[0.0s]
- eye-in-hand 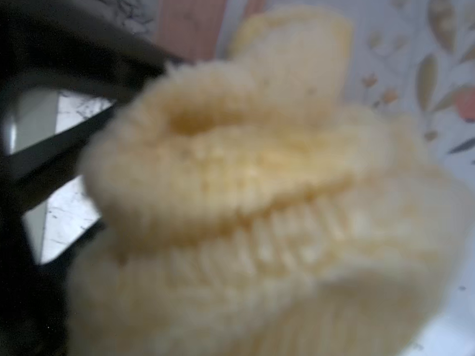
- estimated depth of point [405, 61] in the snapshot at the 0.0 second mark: 3.4 inches
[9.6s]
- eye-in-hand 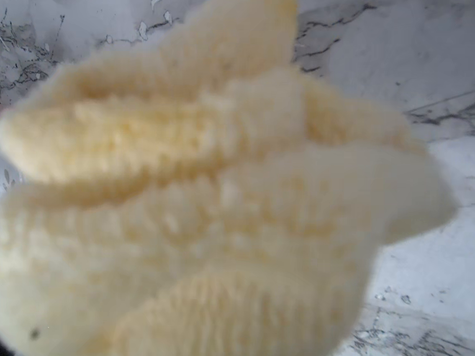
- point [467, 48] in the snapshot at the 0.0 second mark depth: 3.3 inches
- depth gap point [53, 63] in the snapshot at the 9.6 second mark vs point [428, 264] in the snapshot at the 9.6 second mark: 1.3 inches
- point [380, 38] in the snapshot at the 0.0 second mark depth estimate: 3.4 inches
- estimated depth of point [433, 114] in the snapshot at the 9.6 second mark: 5.8 inches
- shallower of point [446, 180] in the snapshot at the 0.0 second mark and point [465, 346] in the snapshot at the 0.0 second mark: point [446, 180] in the snapshot at the 0.0 second mark
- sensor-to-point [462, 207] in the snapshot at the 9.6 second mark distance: 6.0 inches
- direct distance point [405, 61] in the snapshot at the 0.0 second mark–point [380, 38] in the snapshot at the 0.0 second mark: 0.3 inches
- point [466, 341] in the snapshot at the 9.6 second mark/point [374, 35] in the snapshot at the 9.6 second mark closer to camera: point [374, 35] in the snapshot at the 9.6 second mark
